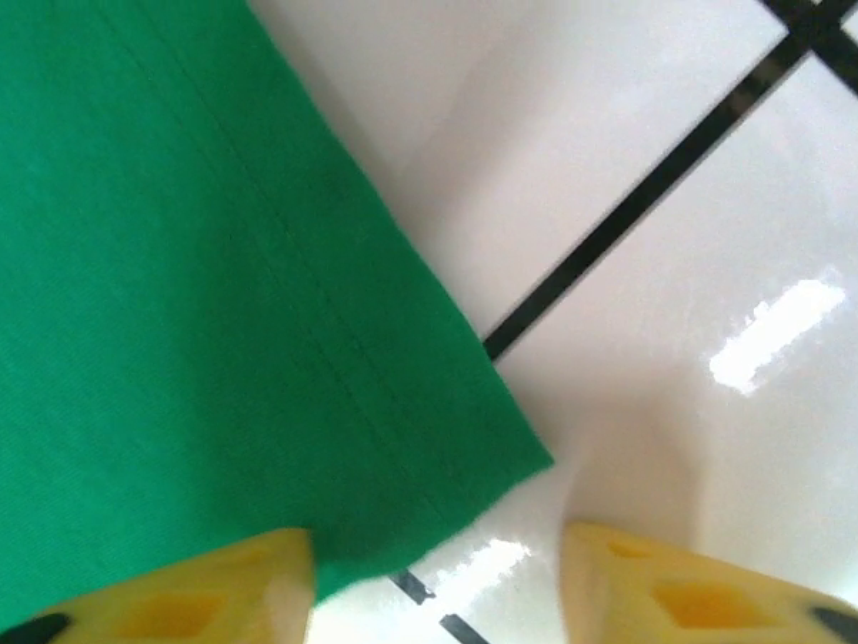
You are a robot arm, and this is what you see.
To bring the jaws onto the green cloth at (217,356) vertically in the wrist view, the gripper should travel 2.9 cm up.
In the photo, the green cloth is found to the left of the gripper.
Moving straight along its axis, the tool tip reaches the level of the green cloth after 1.6 cm.
